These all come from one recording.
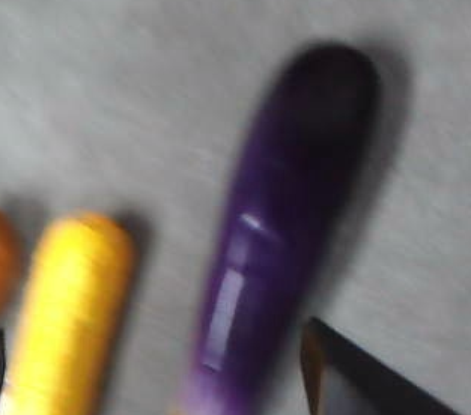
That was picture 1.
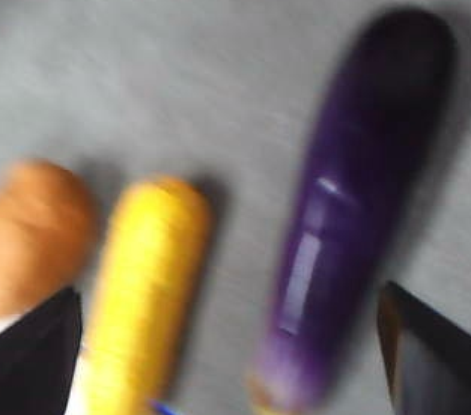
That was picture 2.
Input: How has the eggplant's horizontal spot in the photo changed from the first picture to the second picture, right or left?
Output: Right
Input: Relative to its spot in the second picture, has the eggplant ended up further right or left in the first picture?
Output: Left
